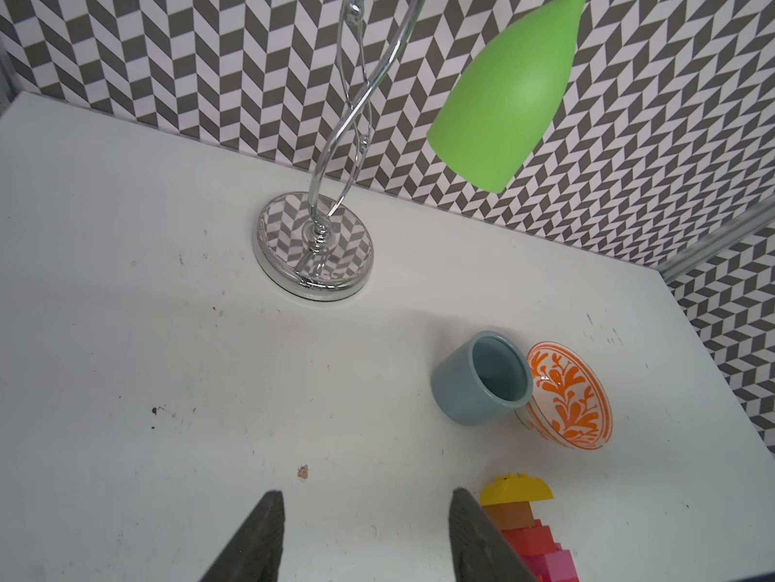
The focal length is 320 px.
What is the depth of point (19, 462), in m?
0.224
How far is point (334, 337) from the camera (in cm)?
35.7
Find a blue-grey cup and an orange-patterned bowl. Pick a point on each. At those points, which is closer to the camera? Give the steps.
Blue-grey cup: at (472, 380), depth ≈ 30.6 cm
Orange-patterned bowl: at (565, 413), depth ≈ 39.4 cm
Compare the depths: 30.6 < 39.4
Answer: blue-grey cup
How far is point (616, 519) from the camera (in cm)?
36.7
